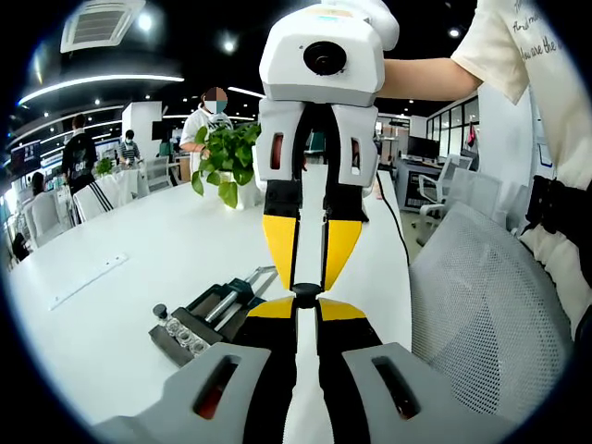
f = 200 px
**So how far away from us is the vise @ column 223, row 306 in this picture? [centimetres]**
The depth is 21.4 cm.

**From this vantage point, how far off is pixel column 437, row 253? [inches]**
Depth: 10.9 in.

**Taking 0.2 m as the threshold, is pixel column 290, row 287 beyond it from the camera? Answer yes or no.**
no

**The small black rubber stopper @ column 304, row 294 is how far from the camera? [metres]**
The small black rubber stopper @ column 304, row 294 sits about 0.119 m away.

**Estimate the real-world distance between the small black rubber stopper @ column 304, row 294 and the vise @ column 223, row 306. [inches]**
Looks like 6.0 in.

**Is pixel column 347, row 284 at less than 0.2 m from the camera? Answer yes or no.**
no

